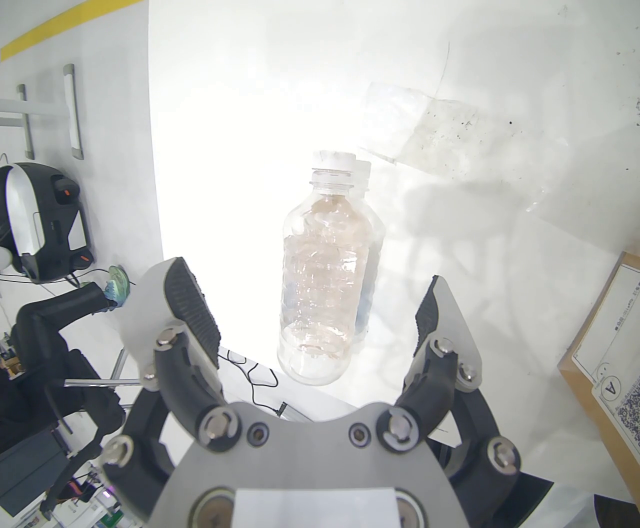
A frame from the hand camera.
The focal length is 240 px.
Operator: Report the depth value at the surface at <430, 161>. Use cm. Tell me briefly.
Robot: Looks like 16.6 centimetres.
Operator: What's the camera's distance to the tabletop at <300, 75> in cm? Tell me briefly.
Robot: 18.1 centimetres from the camera.
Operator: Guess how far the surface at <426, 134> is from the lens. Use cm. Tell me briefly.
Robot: Somewhere near 16.2 centimetres.
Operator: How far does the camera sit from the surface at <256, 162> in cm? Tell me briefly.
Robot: 21.9 centimetres.
